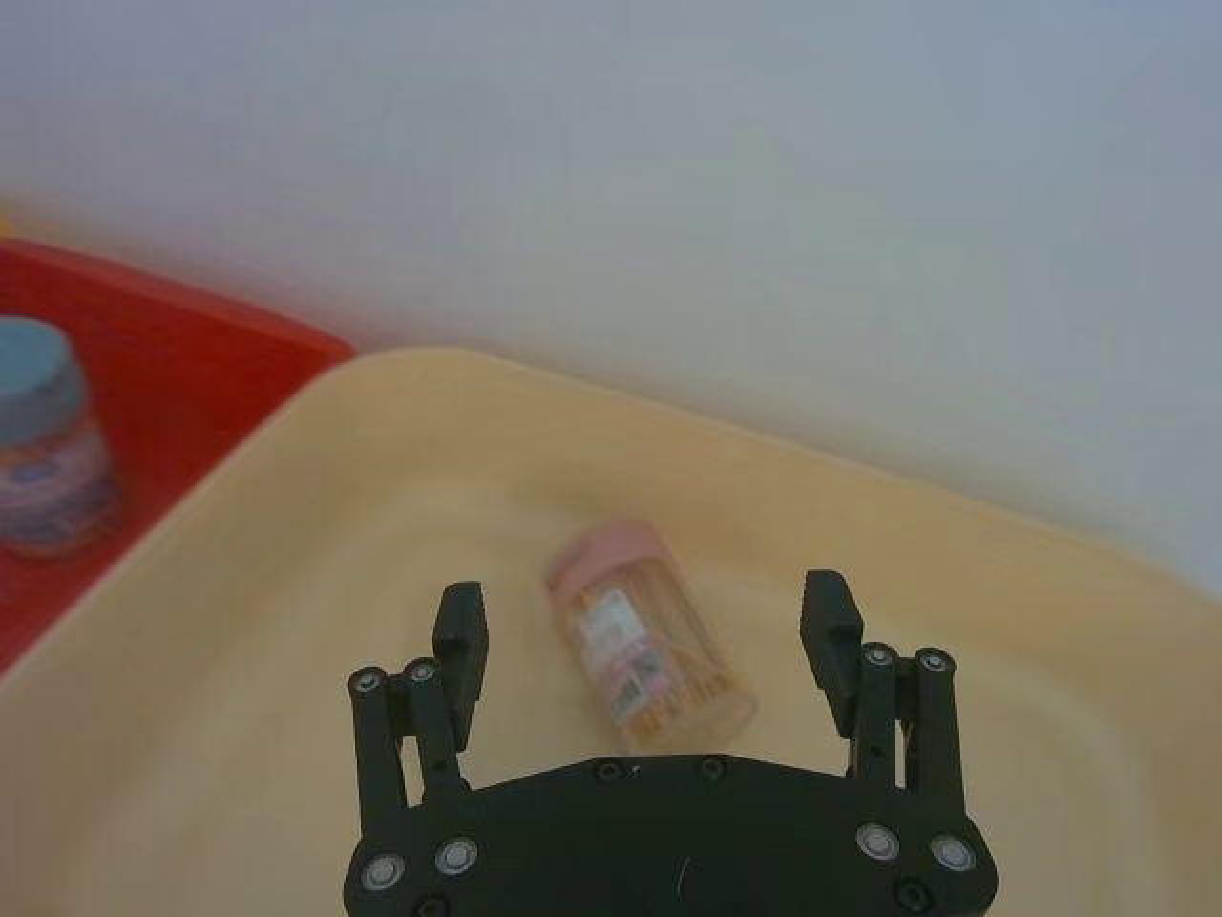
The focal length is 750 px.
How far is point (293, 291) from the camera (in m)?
0.355
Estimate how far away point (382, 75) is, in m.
0.274
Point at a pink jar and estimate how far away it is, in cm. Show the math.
Location: (646, 661)
Edge pixels: (585, 679), (698, 613)
Size in the image = sqrt((698 - 585)^2 + (679 - 613)^2) = 131 px
Actual size ≈ 4.6 cm
Distance from the camera = focal length * actual size / size in the image = 750 * 4.6 / 131 = 26.3 cm
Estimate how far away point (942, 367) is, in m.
0.275
